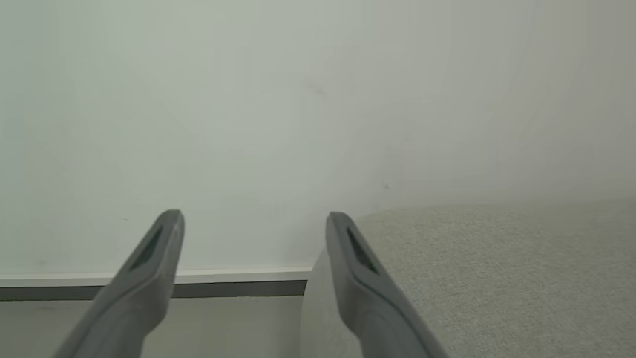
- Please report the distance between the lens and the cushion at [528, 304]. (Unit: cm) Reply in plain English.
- In this image, the depth of the cushion at [528, 304] is roughly 28.7 centimetres.
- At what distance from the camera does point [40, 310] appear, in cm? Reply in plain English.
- Looking through the camera, point [40, 310] is about 66.9 centimetres away.
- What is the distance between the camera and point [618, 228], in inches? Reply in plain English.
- From the viewpoint of this photo, point [618, 228] is 14.4 inches away.
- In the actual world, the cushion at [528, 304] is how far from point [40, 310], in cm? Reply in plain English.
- In the real scene, the cushion at [528, 304] and point [40, 310] are separated by 85.2 centimetres, point to point.
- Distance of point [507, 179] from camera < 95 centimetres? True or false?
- True
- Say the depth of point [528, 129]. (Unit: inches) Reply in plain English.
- Point [528, 129] has a depth from the camera of 26.7 inches.
